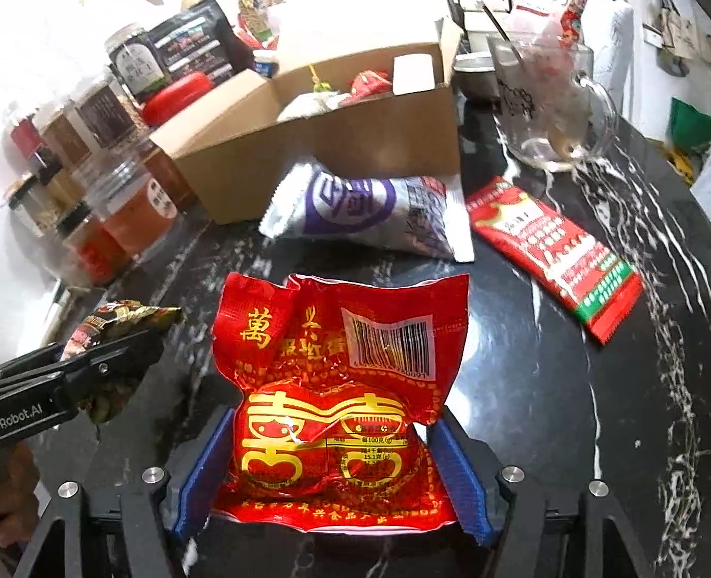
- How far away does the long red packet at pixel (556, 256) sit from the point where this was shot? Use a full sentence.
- Along the camera's viewing axis, the long red packet at pixel (556, 256) is 15.4 centimetres out.
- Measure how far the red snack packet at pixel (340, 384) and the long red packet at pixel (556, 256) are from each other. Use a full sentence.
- From the red snack packet at pixel (340, 384) to the long red packet at pixel (556, 256) it is 13.9 centimetres.
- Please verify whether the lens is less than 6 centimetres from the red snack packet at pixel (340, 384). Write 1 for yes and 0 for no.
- 0
